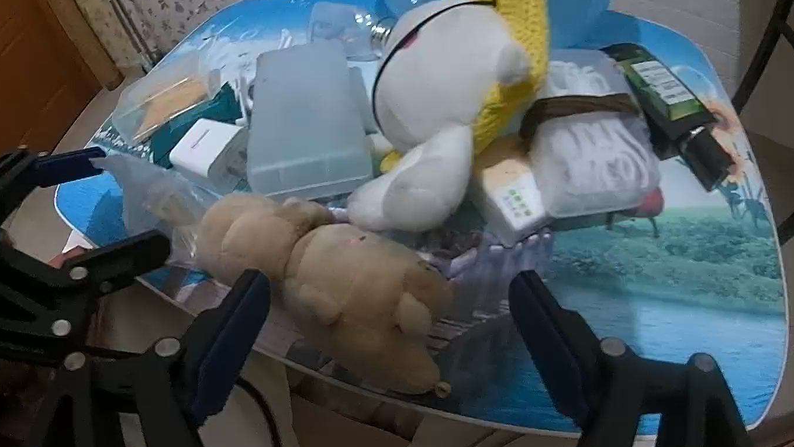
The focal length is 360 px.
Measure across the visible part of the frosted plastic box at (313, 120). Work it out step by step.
True size ≈ 5.9 cm
Edge pixels: (250, 132), (359, 112)
Size in the image = √((359 - 250)² + (132 - 112)²) = 111 px
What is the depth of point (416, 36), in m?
0.148
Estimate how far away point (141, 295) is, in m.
0.196
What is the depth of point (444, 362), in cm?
13.0
